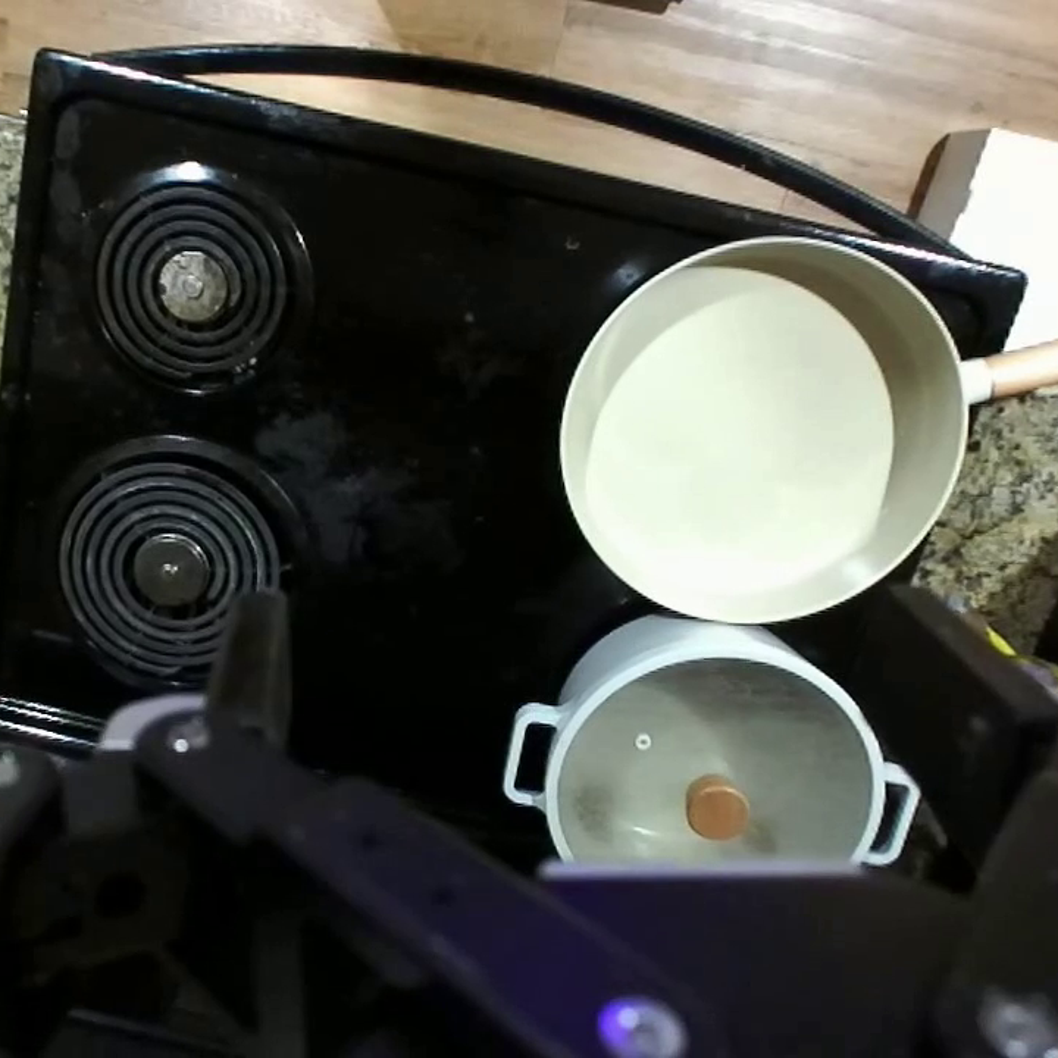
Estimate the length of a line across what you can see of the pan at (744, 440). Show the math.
True size ≈ 19.6 cm
Edges: (752, 240), (945, 503)
Apparent size = √((945 − 752)² + (503 − 240)²) = 326 px
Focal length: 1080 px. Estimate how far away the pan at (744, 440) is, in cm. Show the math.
Depth = focal length × true size / apparent size = 1080 × 19.6 / 326 = 64.9 cm
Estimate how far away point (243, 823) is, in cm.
9.9
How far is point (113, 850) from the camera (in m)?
0.11
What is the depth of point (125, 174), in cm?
66.7
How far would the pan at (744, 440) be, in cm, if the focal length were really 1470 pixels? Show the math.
Depth = focal length × true size / apparent size = 1470 × 19.6 / 326 = 88.4 cm
